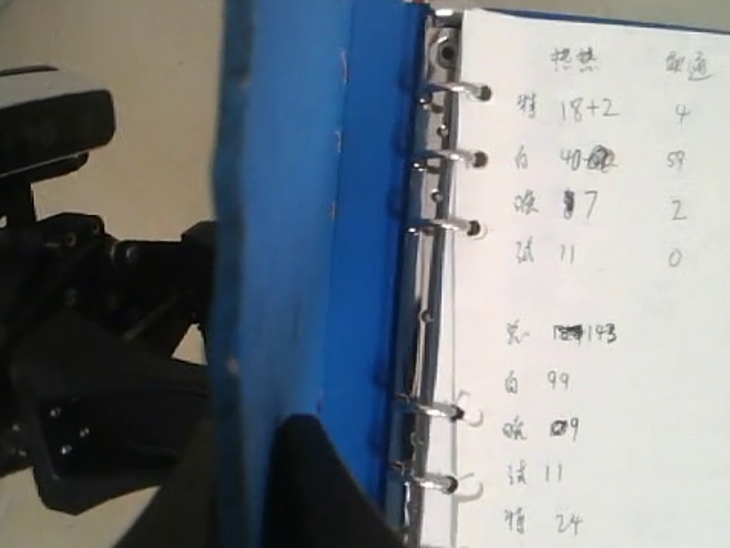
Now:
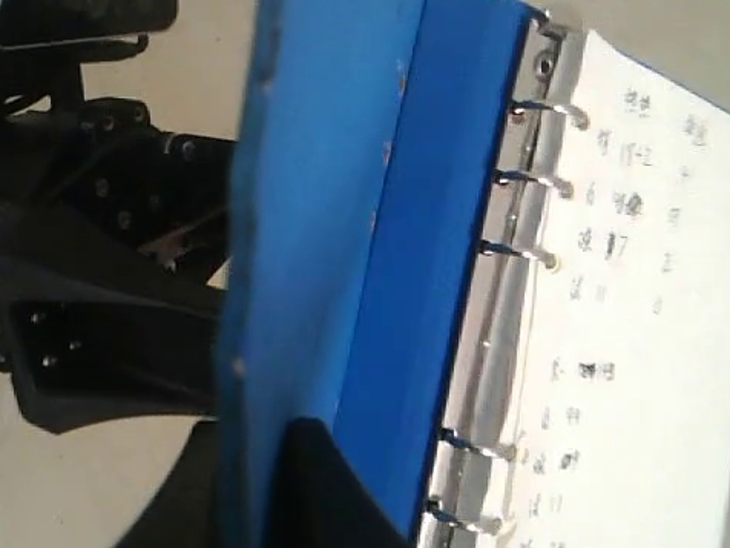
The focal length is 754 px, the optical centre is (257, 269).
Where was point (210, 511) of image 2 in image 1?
on the gripper
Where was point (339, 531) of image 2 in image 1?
on the gripper
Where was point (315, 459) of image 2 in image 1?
on the gripper
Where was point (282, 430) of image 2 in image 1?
on the gripper
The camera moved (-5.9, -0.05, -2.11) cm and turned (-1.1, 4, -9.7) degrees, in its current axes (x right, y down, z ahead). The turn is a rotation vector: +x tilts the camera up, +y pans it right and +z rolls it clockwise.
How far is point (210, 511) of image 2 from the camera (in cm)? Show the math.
Match in image 1: it moves with the camera, so can't triangulate
Depth ≈ 8.7 cm
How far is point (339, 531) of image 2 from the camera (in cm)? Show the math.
Match in image 1: it moves with the camera, so can't triangulate
Depth ≈ 8.2 cm
